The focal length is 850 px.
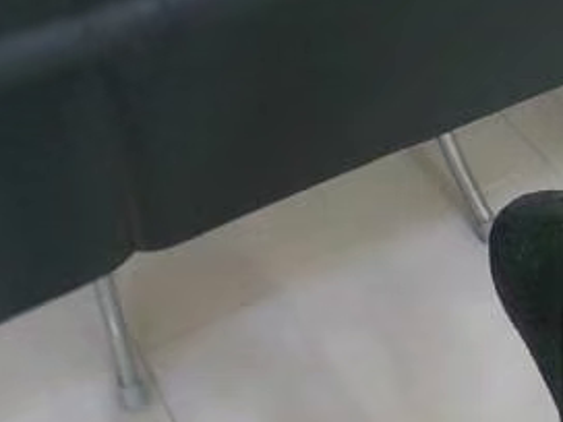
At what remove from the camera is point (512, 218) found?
0.334 ft

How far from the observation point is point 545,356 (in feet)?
0.314

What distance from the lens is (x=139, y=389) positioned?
0.967 meters

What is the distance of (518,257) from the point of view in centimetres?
9.9

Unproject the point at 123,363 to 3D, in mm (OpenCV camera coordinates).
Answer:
(-185, 175, 978)

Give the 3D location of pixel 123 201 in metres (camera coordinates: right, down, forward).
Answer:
(-0.066, -0.004, 0.344)

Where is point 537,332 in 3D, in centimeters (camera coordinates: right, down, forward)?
(2.7, 1.3, 9.6)

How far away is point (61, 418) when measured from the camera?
0.936 metres

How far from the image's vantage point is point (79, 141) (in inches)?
12.08

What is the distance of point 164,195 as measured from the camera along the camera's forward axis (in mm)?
355

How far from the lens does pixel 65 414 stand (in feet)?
3.082

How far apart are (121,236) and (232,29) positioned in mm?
109

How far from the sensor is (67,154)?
30.8 cm

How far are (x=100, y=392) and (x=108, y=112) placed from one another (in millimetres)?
717
